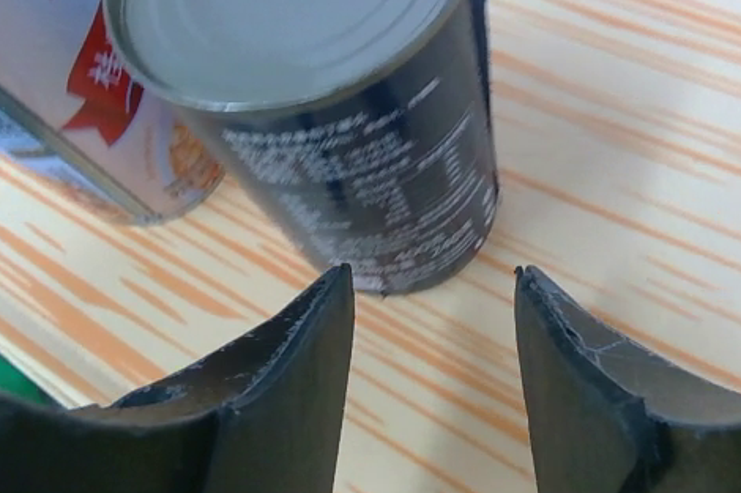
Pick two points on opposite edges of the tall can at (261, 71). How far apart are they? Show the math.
Real size ≈ 6.5 cm
Opposite edges: (144, 82), (478, 53)
Size in pixels = √((478 - 144)² + (82 - 53)²) = 335 px
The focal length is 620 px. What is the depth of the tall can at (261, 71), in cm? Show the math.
Depth = focal length · real size / size in pixels = 620 · 6.5 / 335 = 12.0 cm
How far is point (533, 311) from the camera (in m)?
0.126
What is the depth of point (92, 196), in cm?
19.6
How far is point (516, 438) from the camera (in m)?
0.172
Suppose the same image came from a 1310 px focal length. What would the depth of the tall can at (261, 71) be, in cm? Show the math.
Depth = focal length · real size / size in pixels = 1310 · 6.5 / 335 = 25.4 cm
